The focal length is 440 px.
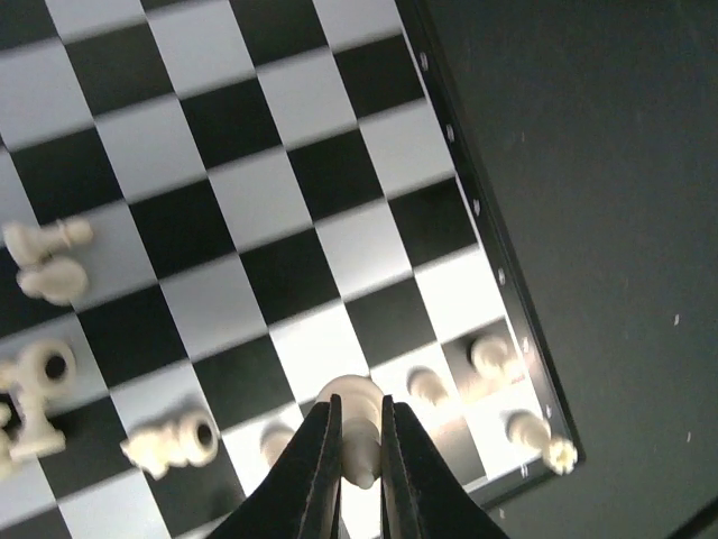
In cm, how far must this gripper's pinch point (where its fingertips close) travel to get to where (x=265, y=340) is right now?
8.6

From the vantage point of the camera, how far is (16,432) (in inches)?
6.18

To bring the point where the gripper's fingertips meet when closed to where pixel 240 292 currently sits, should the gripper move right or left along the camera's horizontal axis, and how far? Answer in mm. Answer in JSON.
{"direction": "left", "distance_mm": 47}

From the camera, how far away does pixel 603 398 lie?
0.705 feet

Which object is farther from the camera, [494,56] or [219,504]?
[494,56]

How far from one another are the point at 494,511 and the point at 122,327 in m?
0.18

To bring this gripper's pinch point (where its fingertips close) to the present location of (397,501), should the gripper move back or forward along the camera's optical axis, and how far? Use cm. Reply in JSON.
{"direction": "back", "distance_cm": 3.9}

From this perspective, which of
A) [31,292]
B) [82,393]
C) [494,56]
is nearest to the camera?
[31,292]

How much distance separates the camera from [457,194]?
185 millimetres

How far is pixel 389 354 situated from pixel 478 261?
0.05 metres

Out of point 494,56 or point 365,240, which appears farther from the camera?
point 494,56

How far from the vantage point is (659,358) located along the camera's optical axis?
0.22 meters

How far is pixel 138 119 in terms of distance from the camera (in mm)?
165

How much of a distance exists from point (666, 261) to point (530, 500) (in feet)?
0.45

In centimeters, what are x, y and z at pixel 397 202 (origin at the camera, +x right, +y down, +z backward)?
(1.5, -2.9, -18.1)

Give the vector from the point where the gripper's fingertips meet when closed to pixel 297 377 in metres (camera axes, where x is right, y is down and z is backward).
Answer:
(-0.026, 0.009, -0.079)

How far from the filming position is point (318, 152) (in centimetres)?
17.6

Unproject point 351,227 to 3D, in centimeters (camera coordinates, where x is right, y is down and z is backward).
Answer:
(-0.4, -1.8, -17.8)

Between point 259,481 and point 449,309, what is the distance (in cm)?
10.3

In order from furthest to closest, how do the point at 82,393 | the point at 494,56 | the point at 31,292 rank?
the point at 494,56
the point at 82,393
the point at 31,292

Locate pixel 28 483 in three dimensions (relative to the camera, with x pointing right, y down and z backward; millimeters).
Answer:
(-122, 77, -160)

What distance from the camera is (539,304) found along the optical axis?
20.8 centimetres

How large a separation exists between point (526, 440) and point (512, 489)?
0.090ft

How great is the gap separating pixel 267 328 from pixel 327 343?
0.95 inches

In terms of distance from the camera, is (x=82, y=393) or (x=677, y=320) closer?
(x=82, y=393)

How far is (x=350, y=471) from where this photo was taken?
0.272 feet

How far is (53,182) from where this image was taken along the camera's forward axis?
160mm
